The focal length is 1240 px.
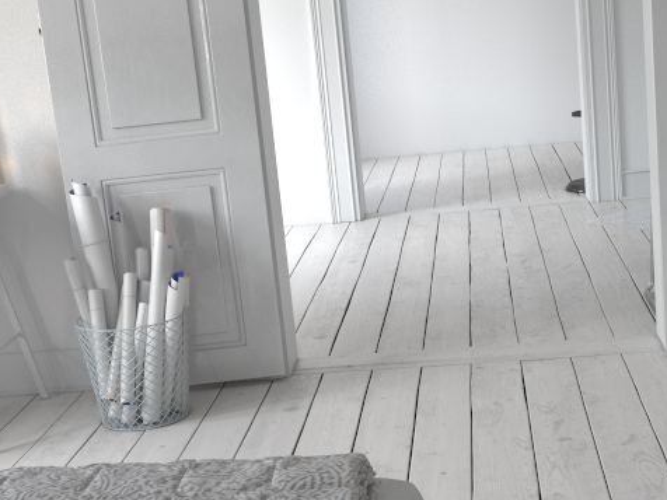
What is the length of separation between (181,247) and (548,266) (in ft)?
6.85

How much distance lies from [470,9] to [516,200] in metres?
2.77

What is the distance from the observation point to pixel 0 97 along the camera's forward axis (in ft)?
14.1

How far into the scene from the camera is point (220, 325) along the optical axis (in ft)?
14.1

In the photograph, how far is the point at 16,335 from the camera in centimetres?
436

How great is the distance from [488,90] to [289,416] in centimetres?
631

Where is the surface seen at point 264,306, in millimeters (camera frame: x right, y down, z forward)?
(-240, 194, 4298)

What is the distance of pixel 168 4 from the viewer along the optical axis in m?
4.09

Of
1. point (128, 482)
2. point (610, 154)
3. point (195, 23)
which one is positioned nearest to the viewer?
point (128, 482)

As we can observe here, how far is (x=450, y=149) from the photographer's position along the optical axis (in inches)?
393

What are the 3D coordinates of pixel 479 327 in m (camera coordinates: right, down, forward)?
(0.57, 0.30, 4.80)

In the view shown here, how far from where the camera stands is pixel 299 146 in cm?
730

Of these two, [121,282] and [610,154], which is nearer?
[121,282]

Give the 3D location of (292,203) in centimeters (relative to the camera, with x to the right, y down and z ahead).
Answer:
(-24, -27, 738)

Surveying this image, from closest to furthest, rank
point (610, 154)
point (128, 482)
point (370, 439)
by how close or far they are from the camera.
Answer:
point (128, 482) → point (370, 439) → point (610, 154)

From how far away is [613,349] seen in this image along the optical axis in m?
4.33

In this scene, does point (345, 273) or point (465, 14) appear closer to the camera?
point (345, 273)

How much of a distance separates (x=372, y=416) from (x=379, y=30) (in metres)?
6.38

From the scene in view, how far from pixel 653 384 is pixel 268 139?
5.05 feet

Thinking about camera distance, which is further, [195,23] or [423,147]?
[423,147]

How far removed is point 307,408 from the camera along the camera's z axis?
4.04 metres

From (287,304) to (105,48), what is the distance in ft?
3.63

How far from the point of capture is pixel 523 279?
18.0ft
